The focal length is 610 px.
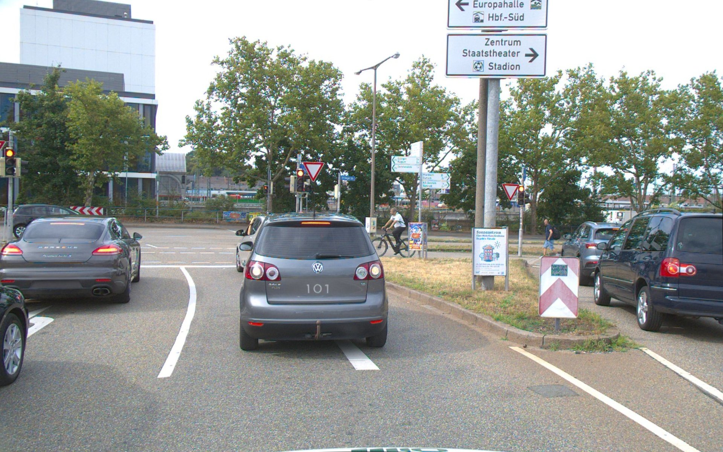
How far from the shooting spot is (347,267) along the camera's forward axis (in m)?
6.66

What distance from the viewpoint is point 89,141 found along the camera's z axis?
4231 cm

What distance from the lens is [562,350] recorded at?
7.42 meters

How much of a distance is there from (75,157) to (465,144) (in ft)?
92.0

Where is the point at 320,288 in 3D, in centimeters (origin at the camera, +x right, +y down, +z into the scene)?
(-52, 70, 673)

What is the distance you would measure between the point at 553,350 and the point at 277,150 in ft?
123

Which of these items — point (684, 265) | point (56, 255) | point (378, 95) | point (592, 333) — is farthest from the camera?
point (378, 95)

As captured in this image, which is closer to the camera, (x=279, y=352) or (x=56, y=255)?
(x=279, y=352)

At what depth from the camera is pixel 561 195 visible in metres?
55.0

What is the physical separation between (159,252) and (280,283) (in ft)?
57.1

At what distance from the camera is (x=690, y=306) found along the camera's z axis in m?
8.13

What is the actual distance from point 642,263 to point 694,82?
6135cm

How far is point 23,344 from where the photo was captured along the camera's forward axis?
19.1ft

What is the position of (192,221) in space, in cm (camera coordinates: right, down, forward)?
(-1254, -8, 4357)

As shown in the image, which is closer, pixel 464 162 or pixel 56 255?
pixel 56 255

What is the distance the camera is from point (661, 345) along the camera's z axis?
25.3ft

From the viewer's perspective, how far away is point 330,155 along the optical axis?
4611 cm

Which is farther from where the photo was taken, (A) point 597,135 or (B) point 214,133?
(A) point 597,135

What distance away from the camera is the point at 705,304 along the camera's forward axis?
808 centimetres

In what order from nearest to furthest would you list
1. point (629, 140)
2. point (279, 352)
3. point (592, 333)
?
1. point (279, 352)
2. point (592, 333)
3. point (629, 140)

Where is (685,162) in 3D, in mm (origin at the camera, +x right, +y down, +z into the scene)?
(30251, -5438, 57909)

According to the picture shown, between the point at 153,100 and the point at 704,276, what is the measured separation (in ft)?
198

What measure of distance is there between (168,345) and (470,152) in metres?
45.7
